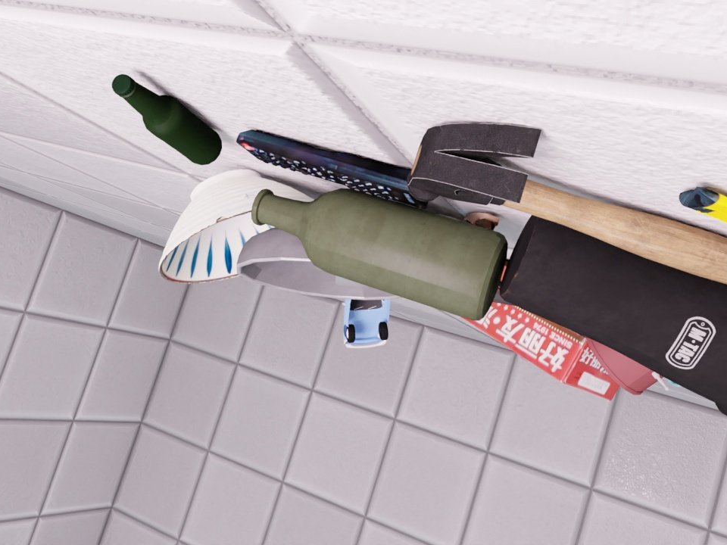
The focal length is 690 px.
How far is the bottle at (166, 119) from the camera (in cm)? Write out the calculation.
Opposite edges: (115, 76), (217, 158)
True size ≈ 9.9 cm
Size in the image = √((217 − 115)² + (158 − 76)²) = 131 px
Distance from the camera = focal length × true size / size in the image = 690 × 9.9 / 131 = 52.1 cm
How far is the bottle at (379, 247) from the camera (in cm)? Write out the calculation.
Opposite edges: (253, 203), (500, 281)
True size ≈ 20.8 cm
Size in the image = √((500 − 253)² + (281 − 203)²) = 259 px
Distance from the camera = focal length × true size / size in the image = 690 × 20.8 / 259 = 55.4 cm
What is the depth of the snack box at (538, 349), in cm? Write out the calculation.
Opposite edges: (490, 308), (618, 388)
True size ≈ 19.2 cm
Size in the image = √((618 − 490)² + (388 − 308)²) = 151 px
Distance from the camera = focal length × true size / size in the image = 690 × 19.2 / 151 = 87.7 cm
